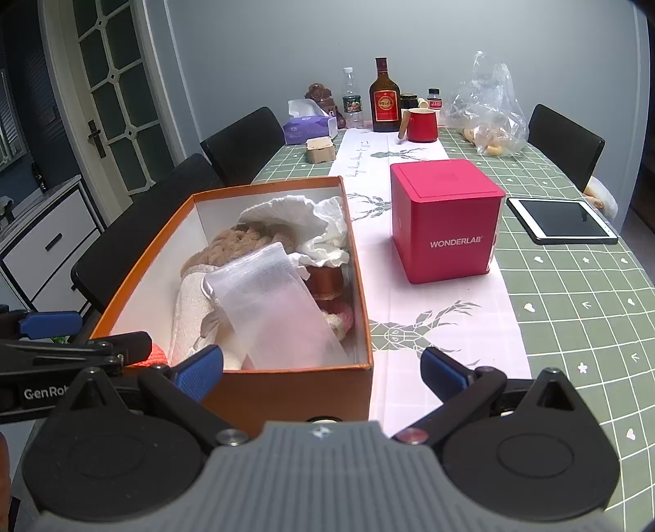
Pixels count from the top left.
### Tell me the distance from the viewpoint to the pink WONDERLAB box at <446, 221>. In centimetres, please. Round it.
32

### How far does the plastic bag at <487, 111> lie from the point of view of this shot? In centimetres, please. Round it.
63

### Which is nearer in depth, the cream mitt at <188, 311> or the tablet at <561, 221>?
cream mitt

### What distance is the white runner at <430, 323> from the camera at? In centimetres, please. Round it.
33

